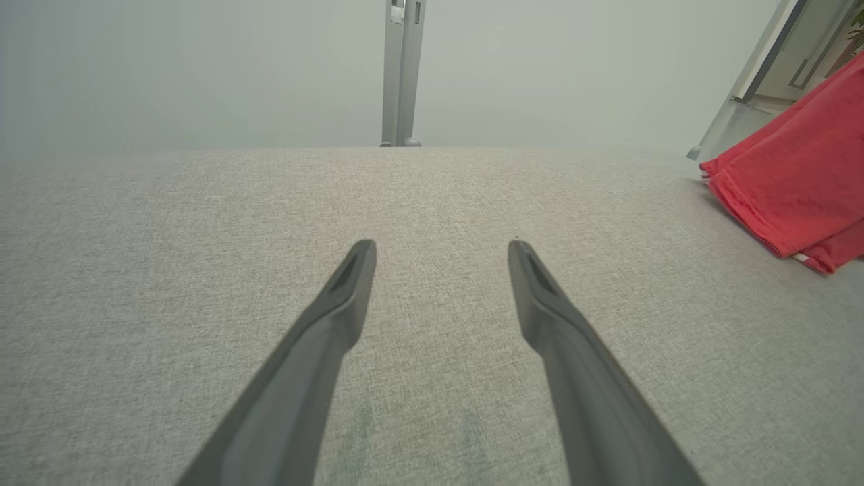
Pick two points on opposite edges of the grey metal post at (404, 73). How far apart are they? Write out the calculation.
True size ≈ 7.1 cm
Edges: (383, 72), (418, 74)
Size in pixels = √((418 - 383)² + (74 - 72)²) = 35 px
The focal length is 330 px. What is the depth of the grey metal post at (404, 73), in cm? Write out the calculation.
Depth = focal length · true size / size in pixels = 330 · 7.1 / 35 = 66.9 cm
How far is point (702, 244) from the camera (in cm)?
29.6
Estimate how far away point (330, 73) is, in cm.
60.1
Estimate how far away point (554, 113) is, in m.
0.81
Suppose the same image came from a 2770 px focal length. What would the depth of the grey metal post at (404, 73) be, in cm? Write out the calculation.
Depth = focal length · true size / size in pixels = 2770 · 7.1 / 35 = 561.9 cm
